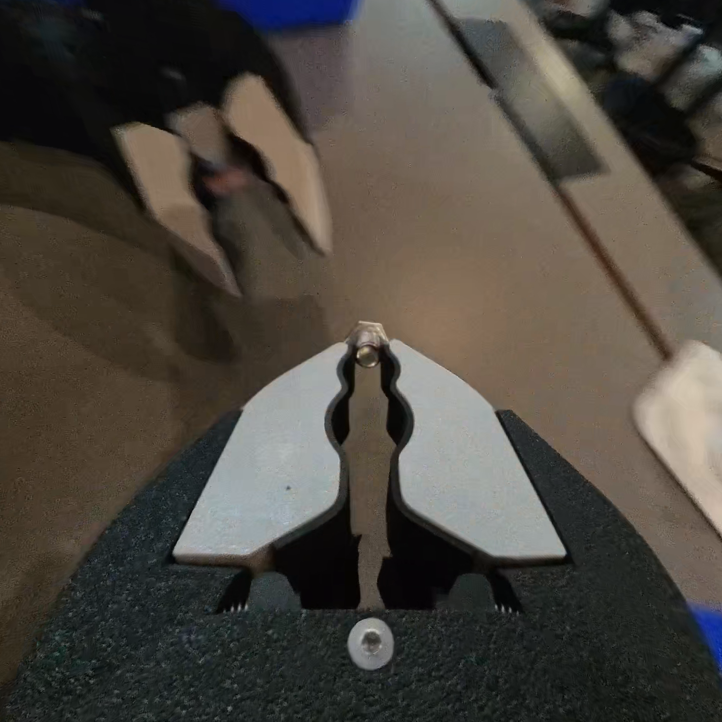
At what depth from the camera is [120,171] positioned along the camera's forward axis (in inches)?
7.68

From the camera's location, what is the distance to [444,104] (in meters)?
0.426

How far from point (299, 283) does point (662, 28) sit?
12.403 ft

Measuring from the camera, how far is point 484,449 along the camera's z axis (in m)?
0.081

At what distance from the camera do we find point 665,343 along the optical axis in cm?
39.0

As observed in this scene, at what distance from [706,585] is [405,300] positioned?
33.9cm

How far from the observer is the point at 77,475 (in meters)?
0.210

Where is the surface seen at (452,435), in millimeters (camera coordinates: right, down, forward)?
(21, 17, 85)

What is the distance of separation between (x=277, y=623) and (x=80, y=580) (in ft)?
0.110

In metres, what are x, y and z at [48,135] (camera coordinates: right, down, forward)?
(-0.209, -0.150, 0.273)

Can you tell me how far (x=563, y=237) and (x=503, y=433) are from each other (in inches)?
15.49

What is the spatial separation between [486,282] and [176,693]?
0.352 m

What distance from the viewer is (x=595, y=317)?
1.229ft

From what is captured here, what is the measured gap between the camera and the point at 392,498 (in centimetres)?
7.1

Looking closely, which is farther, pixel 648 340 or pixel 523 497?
pixel 648 340

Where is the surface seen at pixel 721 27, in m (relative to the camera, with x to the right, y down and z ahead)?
(1.280, -1.173, 1.381)

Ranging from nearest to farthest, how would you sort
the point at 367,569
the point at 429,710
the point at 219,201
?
the point at 429,710
the point at 367,569
the point at 219,201

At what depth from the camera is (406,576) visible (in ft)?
0.772

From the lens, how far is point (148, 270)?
0.265 meters

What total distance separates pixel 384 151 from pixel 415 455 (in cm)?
36.5

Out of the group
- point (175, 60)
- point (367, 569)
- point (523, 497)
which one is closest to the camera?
point (523, 497)

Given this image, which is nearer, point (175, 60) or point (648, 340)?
point (175, 60)

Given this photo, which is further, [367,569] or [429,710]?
[367,569]
